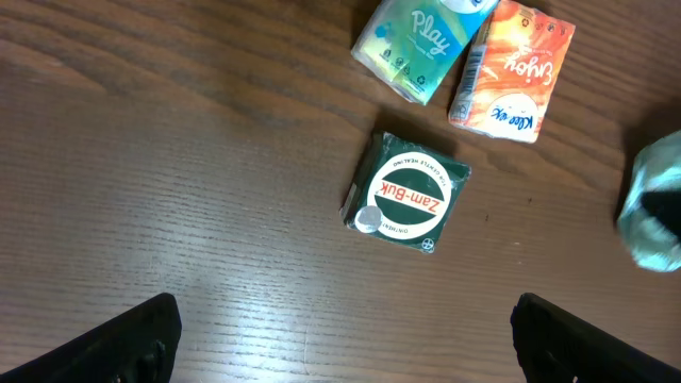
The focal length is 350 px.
Question: need to line the fingers up with the green pack at column 410, row 180, which way, left or right?
Answer: right

Question: Is 9 inches more than the distance from the fingertips to the teal Play tissue pack at column 419, row 31? (yes/no)
Answer: Yes.

Question: How far apart sideways are the gripper tips and the orange pack at column 521, row 44, and in what direction? Answer in inches. Just the number. Positive means left.
Answer: -4.1

Question: How much farther forward along the approach axis is the green pack at column 410, row 180 than the fingertips? Answer in inches. Just the number.
Answer: 4.6

Question: Advance the TCP 10 inches along its approach direction: would it remain short of the orange pack at column 521, row 44? (yes/no)
Answer: No.

